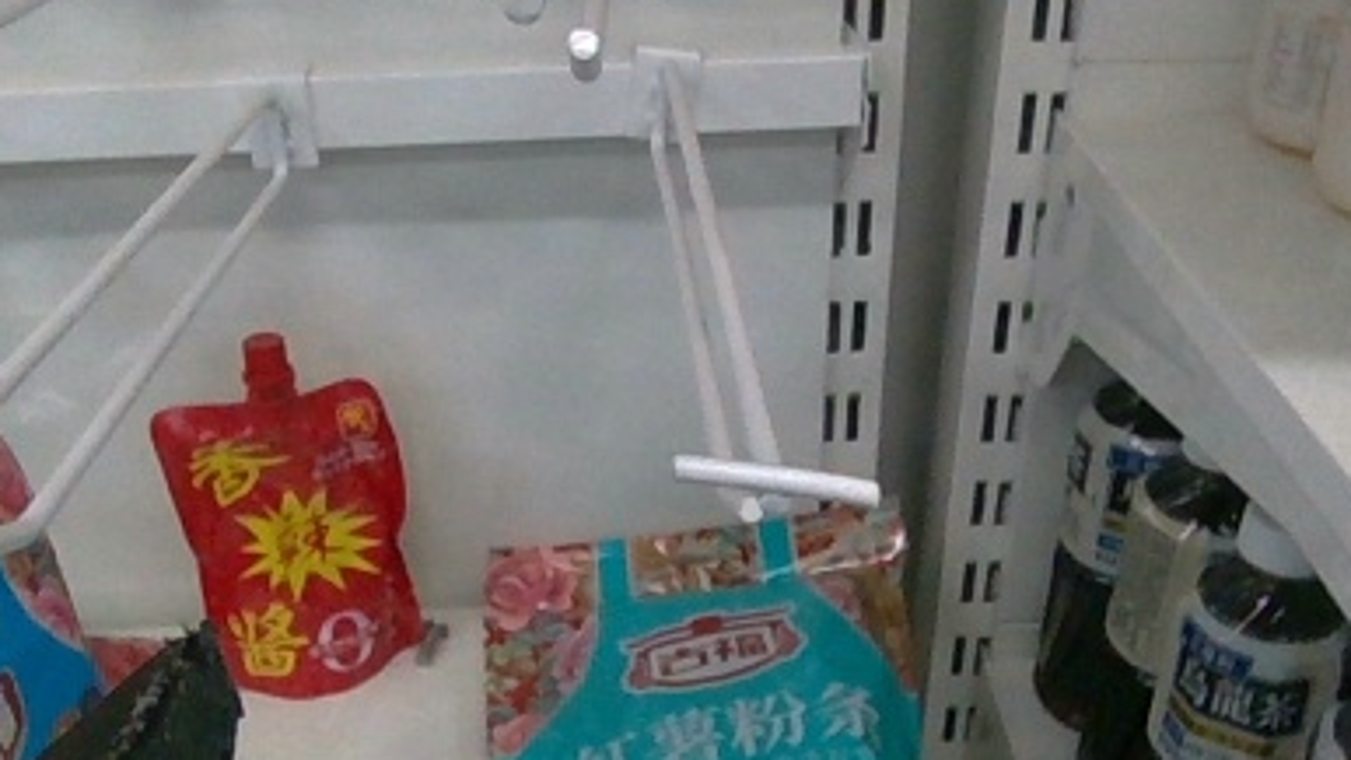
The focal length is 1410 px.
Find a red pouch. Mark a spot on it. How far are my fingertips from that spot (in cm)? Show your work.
Where the fingertips would meet: pixel (794, 696), depth ≈ 10.0 cm
Red pouch: pixel (281, 481), depth ≈ 59.5 cm
Ahead = object depth - fingertip depth = 59.5 - 10.0 = 49.5 cm
Right of the fingertips ≈ -17.4 cm
Down from the fingertips ≈ 2.1 cm
Distance = √(ahead² + right² + down²) = √(49.5² + (-17.4)² + 2.1²) = 52.5 cm
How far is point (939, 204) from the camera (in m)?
0.640
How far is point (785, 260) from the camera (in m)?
0.623
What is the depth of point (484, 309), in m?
0.618
